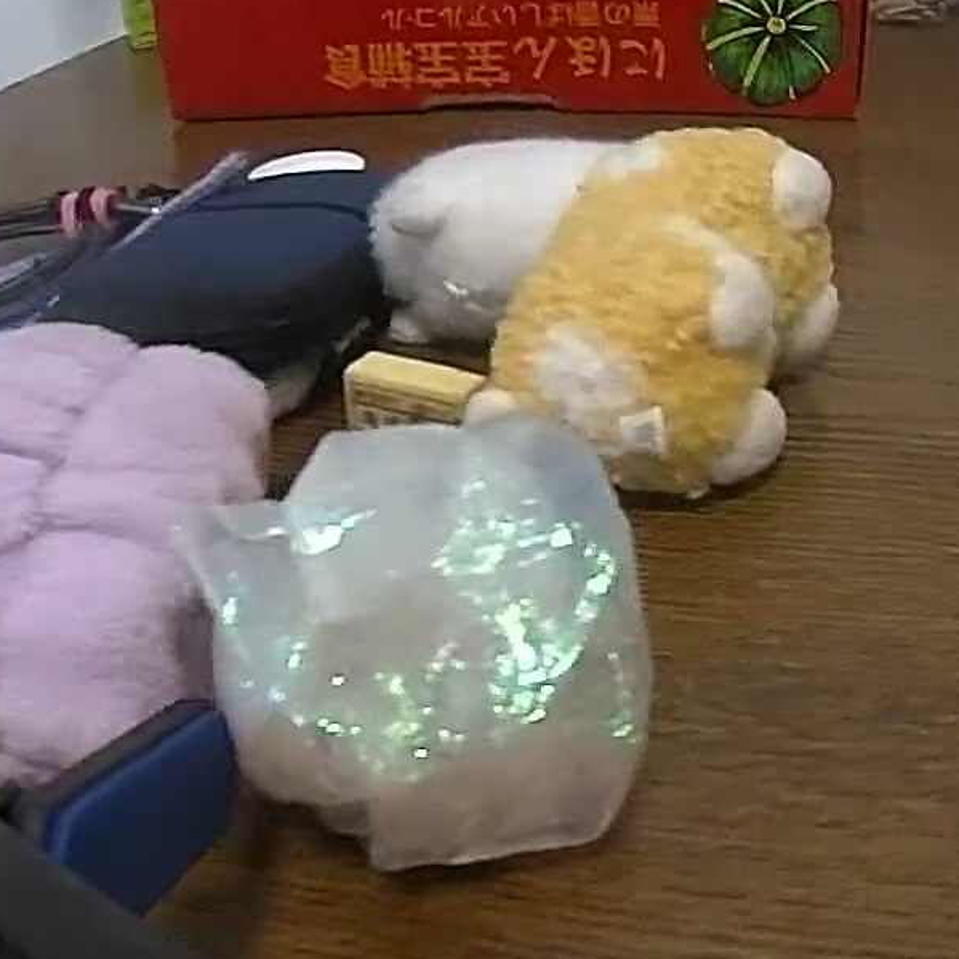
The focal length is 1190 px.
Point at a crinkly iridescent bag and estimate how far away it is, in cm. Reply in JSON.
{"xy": [431, 637], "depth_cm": 14.4}
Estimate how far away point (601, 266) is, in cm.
23.1
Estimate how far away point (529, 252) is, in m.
0.278
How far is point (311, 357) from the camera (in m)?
0.273
